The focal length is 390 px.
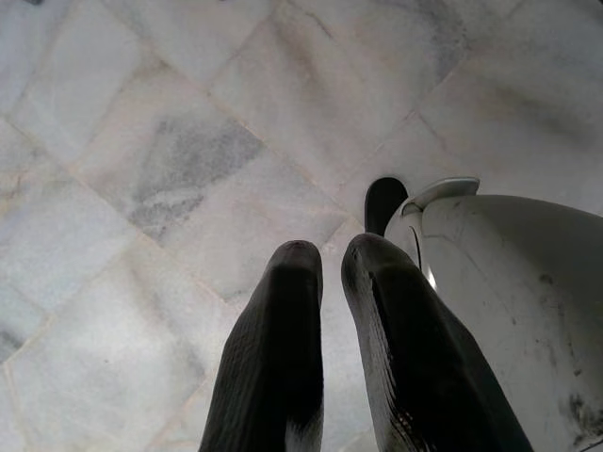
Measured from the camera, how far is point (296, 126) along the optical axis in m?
0.626

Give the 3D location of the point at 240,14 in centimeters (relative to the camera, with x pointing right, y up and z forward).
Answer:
(-10.6, 34.0, 62.2)

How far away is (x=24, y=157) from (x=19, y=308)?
0.897 feet

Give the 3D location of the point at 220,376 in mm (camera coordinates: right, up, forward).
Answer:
(-15, -26, 66)

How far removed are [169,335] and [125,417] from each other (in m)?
0.182

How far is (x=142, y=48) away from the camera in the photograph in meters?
0.637

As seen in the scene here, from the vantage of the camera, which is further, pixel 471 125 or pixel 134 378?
pixel 134 378

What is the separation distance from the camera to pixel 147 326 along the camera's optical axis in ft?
2.225

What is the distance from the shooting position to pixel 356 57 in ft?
2.003

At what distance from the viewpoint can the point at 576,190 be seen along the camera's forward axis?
595mm

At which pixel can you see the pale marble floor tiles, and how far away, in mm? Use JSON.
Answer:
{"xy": [141, 141], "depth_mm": 651}

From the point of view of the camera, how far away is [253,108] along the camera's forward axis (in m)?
0.630

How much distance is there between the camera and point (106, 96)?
649mm

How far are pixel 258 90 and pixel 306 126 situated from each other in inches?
3.88

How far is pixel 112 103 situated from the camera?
0.649 meters

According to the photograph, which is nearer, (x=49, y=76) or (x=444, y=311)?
(x=444, y=311)

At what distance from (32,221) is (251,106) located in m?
0.443

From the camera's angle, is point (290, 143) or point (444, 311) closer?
point (444, 311)
